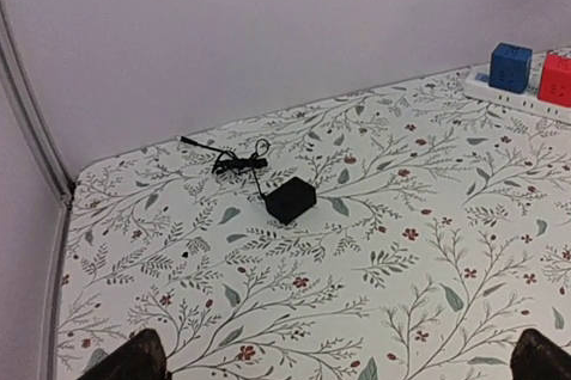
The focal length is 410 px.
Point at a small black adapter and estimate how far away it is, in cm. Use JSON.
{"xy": [295, 196], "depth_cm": 45.1}
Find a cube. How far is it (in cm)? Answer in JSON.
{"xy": [510, 60], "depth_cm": 58.5}
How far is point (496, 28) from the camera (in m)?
0.75
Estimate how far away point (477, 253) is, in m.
0.40
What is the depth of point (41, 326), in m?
0.36
